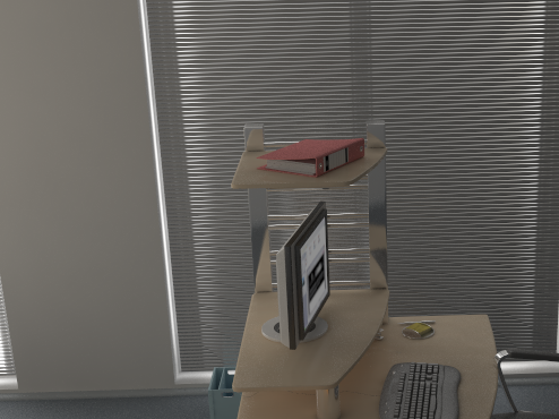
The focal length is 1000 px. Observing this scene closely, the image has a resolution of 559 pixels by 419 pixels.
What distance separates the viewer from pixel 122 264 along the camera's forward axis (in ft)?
16.4

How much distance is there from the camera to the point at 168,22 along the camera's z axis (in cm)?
471

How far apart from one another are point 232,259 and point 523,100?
1.62m

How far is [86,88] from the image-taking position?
15.6 ft

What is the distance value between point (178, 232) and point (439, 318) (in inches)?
59.3

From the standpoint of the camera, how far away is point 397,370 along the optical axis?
362 cm

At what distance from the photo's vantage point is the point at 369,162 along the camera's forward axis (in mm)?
3657

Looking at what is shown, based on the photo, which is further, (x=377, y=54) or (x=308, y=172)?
(x=377, y=54)

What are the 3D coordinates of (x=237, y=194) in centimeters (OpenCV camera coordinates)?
(-20, -7, 493)

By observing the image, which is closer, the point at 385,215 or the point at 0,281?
the point at 385,215

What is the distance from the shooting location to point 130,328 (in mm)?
5099

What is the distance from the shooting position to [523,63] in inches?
184

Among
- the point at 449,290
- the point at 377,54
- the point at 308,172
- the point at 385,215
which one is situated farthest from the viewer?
the point at 449,290

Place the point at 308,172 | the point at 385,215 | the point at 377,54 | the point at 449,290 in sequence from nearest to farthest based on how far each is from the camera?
the point at 308,172 < the point at 385,215 < the point at 377,54 < the point at 449,290

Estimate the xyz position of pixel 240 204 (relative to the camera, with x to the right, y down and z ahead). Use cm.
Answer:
(-19, -2, 495)

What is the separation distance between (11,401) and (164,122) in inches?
65.3

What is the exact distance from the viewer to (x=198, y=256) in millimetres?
5038

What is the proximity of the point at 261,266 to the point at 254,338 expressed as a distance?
463mm

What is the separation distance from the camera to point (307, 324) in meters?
3.52

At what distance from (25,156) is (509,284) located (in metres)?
2.43

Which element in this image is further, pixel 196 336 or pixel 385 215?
pixel 196 336

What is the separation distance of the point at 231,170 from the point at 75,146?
2.41ft

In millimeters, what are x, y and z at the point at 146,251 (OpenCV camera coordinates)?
(-645, 210, 4974)
